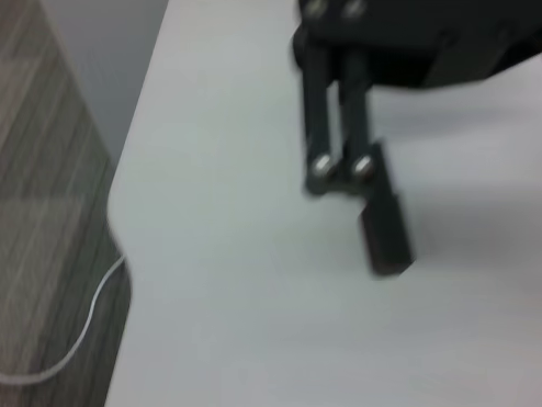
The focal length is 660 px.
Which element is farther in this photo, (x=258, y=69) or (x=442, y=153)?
(x=258, y=69)

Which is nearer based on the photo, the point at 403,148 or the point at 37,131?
the point at 403,148

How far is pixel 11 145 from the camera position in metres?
1.594

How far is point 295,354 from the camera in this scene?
245 mm

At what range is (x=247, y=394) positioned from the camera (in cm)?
23.7

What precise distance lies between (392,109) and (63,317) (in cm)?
105.4

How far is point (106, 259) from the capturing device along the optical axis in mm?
1321

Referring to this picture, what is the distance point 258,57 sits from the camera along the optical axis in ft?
1.197

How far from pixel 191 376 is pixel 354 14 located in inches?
5.58

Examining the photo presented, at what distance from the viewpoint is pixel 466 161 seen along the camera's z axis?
0.967 ft

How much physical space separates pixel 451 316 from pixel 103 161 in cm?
134.4

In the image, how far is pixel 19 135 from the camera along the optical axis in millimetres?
1614

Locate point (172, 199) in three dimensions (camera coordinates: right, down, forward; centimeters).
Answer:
(-4.5, -0.2, 30.5)

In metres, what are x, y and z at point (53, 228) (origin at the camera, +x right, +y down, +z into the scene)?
(-0.455, 0.053, 1.398)

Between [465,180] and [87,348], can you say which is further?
[87,348]

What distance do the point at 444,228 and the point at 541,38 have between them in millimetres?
93

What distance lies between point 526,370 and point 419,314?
4.1cm

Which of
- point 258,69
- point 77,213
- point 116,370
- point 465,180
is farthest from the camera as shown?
point 77,213

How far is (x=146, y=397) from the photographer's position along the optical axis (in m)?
0.242

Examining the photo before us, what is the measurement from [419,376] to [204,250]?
103 millimetres

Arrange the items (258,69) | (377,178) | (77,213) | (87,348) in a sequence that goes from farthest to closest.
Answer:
(77,213)
(87,348)
(258,69)
(377,178)

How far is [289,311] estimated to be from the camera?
25.7 centimetres

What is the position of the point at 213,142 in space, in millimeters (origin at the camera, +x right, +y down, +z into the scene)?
(-28, -30, 326)
